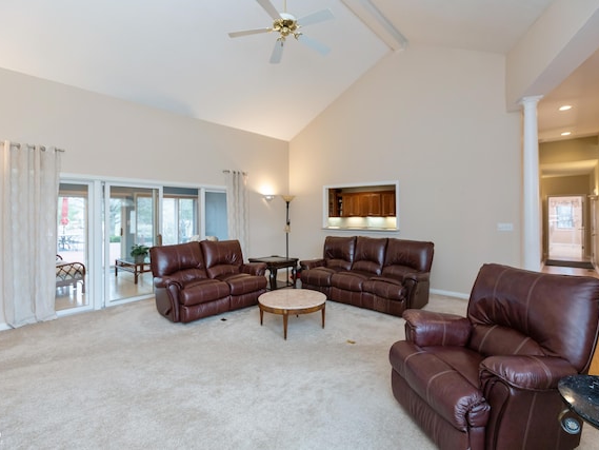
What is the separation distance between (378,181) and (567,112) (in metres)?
3.63

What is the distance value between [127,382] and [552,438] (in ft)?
10.0

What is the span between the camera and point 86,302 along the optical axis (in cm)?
496

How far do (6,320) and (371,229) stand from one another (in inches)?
229

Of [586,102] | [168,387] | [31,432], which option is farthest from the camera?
[586,102]

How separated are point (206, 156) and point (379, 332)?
4551mm

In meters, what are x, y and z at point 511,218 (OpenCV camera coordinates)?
(3.32, -0.10, 4.85)

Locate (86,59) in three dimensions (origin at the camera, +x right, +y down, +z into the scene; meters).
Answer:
(-2.81, -2.19, 4.27)

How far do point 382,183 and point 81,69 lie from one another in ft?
16.9

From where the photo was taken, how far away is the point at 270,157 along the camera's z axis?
7.42 meters

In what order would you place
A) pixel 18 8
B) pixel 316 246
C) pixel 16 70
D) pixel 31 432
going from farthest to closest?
pixel 316 246
pixel 16 70
pixel 18 8
pixel 31 432

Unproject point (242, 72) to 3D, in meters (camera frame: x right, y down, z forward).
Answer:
(-0.95, -2.56, 5.33)

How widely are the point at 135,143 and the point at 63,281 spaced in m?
2.41

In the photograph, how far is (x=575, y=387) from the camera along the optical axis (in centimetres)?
141

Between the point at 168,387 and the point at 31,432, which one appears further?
the point at 168,387

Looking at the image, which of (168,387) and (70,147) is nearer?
(168,387)

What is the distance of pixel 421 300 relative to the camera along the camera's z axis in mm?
4609

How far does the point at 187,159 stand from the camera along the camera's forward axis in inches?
235

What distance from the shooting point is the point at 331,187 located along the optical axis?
23.3ft

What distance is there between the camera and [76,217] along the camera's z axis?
4875 millimetres

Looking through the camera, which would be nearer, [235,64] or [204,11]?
[204,11]

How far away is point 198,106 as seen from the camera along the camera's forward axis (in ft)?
18.9

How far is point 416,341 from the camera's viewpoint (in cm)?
227
